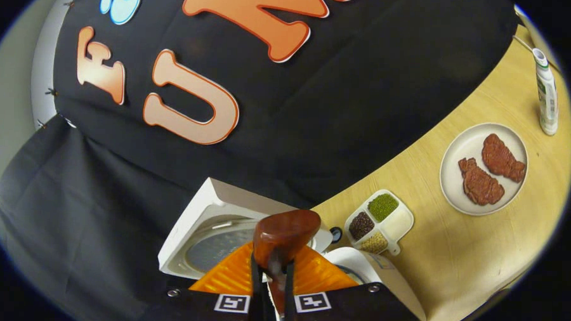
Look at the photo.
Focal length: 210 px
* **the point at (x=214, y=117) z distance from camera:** 21 inches
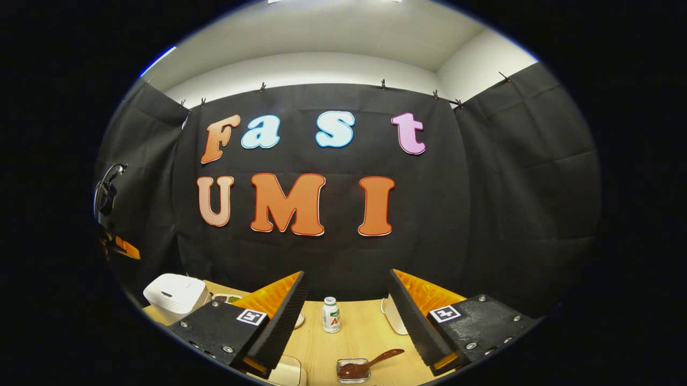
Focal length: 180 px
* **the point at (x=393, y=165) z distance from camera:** 31 inches
